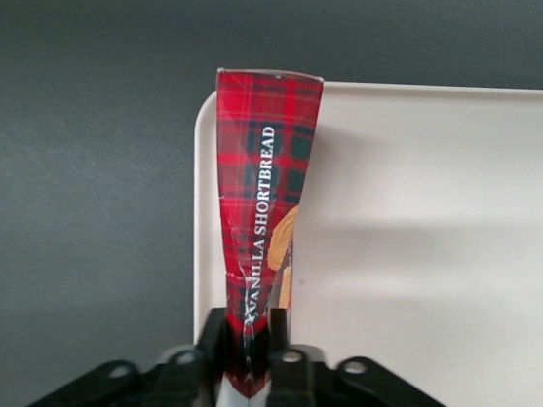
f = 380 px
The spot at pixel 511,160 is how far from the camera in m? 0.25 metres
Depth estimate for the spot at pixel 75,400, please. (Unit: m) 0.10 metres
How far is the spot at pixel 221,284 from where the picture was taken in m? 0.24 metres
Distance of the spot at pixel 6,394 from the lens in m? 0.23 metres
